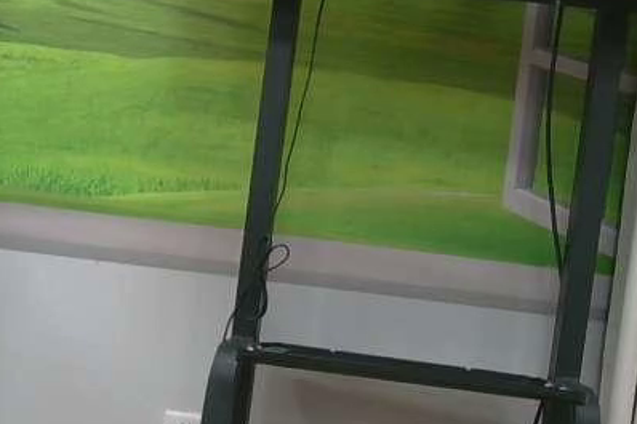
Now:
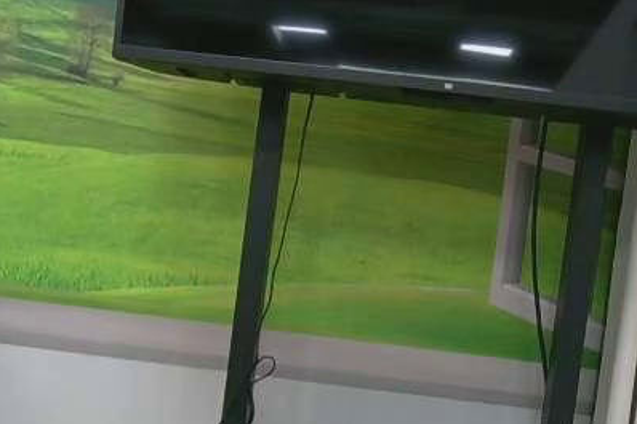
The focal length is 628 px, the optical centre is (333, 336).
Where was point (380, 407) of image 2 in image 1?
[392, 313]
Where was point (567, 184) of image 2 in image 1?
[580, 87]
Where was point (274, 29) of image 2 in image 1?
out of view
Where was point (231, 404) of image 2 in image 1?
[244, 292]
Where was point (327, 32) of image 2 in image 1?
out of view
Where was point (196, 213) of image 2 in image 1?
[207, 117]
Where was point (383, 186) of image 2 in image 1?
[395, 90]
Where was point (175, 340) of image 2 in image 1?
[185, 245]
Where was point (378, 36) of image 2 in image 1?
out of view
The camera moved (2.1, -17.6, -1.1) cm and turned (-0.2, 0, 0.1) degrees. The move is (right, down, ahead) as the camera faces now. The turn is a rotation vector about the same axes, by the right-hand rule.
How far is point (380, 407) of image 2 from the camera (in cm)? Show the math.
In image 1: (392, 313)
Lens distortion: small
Without the rotation = (392, 313) rotated by (0.2, 0, -0.1) degrees = (392, 311)
Shift in y = 311 - 407 = -96 px
Pixels from centre = 311 - 336 = -25 px
Depth = (focal length * move down - pixels from centre * move ahead) / shift = (628 * (-17.6) - (-25) * (-1.1)) / (-96) = (-11052.8 - 27.5) / (-96) = -11080.3 / (-96) = 115.4 cm
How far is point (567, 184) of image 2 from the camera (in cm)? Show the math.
In image 1: (580, 87)
Lens distortion: small
Without the rotation = (580, 87) rotated by (0.2, 0, -0.1) degrees = (580, 84)
Shift in y = 84 - 184 = -100 px
Pixels from centre = 84 - 336 = -252 px
Depth = (focal length * move down - pixels from centre * move ahead) / shift = (628 * (-17.6) - (-252) * (-1.1)) / (-100) = (-11052.8 - 277.2) / (-100) = -11330 / (-100) = 113.3 cm
